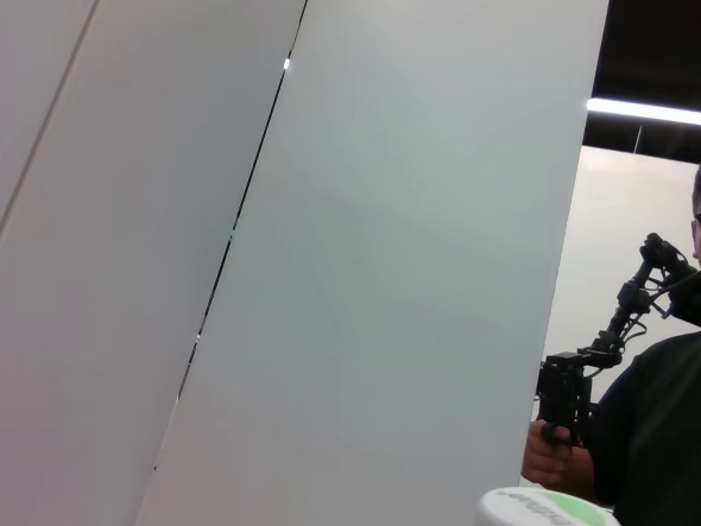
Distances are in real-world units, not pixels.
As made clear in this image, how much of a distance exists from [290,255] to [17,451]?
1.332 feet

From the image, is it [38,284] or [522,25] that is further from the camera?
[522,25]

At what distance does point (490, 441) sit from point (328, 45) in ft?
1.76

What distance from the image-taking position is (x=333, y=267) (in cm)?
88.0

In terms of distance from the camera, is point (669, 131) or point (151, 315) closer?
point (151, 315)

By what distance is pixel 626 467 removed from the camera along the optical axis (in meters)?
1.02

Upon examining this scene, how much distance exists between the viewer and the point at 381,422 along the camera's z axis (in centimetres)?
83.3

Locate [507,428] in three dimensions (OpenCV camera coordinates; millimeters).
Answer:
(179, 188, 827)

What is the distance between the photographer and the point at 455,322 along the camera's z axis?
0.86m

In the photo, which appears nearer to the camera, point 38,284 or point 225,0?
point 38,284

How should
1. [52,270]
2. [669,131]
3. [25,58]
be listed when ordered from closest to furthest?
[25,58], [52,270], [669,131]

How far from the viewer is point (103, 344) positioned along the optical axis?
646mm

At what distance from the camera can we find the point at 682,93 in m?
3.94

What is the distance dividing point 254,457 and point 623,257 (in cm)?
266.4

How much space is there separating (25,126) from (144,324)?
0.28 m

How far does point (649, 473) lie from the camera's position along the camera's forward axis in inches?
37.72

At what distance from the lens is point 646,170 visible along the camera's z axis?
128.62 inches

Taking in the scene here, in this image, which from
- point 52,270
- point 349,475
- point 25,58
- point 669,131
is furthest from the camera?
point 669,131

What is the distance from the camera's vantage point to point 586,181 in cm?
324.5

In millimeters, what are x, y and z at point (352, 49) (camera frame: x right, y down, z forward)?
(2, -280, 947)

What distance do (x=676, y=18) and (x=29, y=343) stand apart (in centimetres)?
368.3

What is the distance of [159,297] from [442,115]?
42.6cm

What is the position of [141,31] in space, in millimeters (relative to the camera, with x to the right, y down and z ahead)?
(-169, -189, 592)
